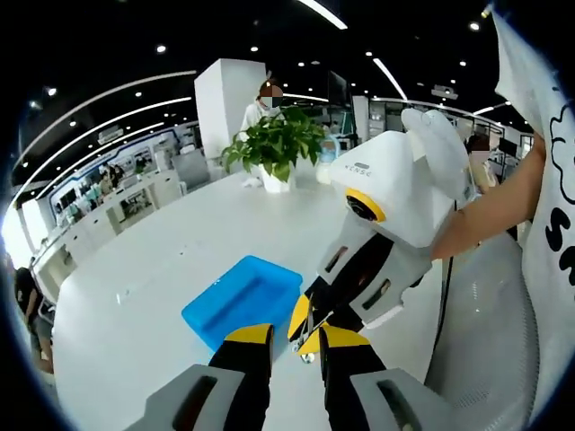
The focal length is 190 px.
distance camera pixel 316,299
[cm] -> 15.2 cm from the camera.
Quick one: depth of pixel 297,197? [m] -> The depth is 0.688 m.
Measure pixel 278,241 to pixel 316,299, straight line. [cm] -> About 31.9 cm.
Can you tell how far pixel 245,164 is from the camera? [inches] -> Looks like 27.4 in.
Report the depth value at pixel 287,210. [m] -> About 0.601 m.
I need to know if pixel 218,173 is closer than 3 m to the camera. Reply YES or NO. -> YES.
